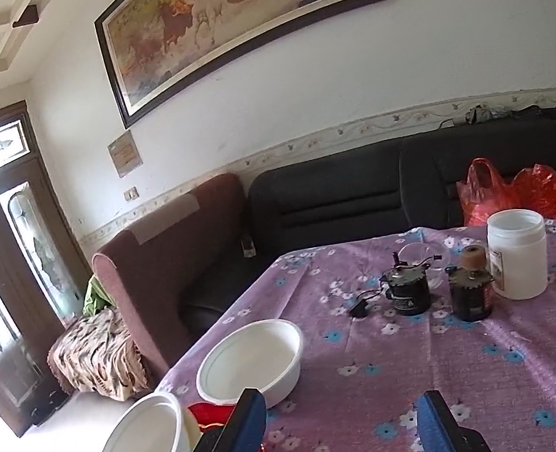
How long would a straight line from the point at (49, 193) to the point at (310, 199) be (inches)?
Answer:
108.3 in
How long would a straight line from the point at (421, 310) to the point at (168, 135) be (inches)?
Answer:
85.2 in
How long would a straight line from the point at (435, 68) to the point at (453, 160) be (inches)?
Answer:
19.8 in
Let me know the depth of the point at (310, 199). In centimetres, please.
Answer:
168.3 cm
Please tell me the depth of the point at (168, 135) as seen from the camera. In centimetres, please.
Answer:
224.3 cm
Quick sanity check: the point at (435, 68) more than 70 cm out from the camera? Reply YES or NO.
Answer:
YES
